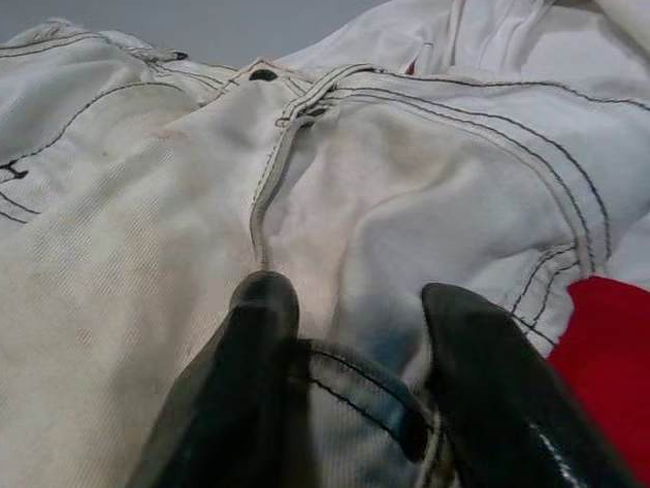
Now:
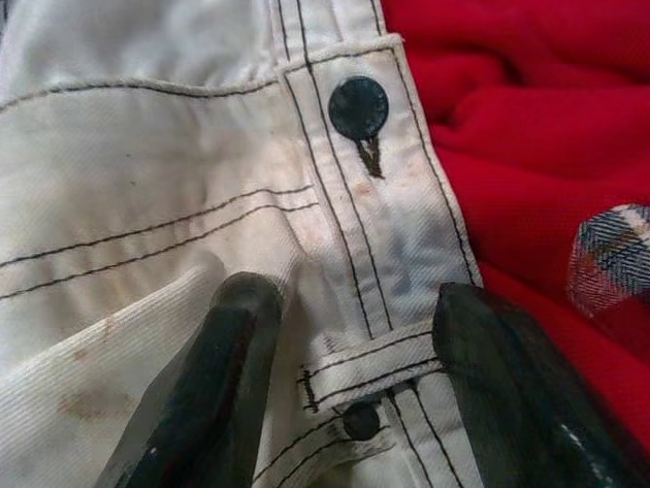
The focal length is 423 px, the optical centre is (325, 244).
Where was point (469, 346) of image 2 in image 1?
on the gripper
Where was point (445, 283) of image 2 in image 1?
on the gripper
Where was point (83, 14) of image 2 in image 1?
out of view
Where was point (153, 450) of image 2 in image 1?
on the gripper
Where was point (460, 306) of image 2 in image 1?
on the gripper
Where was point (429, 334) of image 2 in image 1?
on the gripper
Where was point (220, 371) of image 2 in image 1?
on the gripper
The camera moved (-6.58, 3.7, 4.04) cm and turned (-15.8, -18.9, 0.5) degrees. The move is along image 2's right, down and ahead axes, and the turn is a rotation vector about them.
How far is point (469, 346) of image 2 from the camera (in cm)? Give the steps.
Same point in image 1: it moves with the camera, so can't triangulate
Depth by eye ≈ 8.2 cm
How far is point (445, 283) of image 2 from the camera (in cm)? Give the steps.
Same point in image 1: it moves with the camera, so can't triangulate
Depth by eye ≈ 10.0 cm
